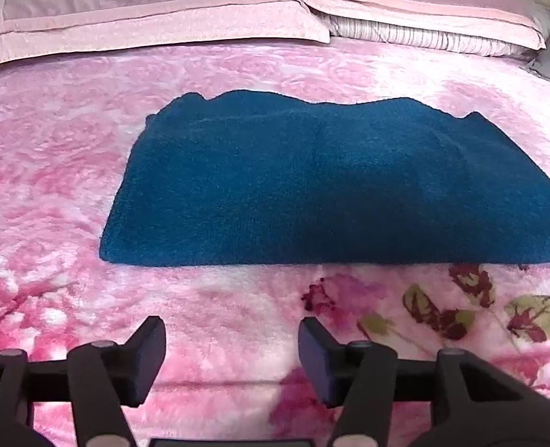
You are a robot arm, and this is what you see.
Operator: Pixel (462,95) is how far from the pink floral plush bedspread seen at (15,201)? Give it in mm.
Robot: 746
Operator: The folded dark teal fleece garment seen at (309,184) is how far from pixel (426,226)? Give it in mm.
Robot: 104
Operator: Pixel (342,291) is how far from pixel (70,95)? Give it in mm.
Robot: 546
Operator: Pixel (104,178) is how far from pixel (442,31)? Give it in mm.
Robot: 894
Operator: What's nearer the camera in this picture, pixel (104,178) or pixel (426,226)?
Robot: pixel (426,226)
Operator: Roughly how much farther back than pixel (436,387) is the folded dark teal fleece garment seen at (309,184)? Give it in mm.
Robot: 266
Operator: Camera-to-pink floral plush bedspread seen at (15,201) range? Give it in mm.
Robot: 366
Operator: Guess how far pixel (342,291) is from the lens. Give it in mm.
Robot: 304
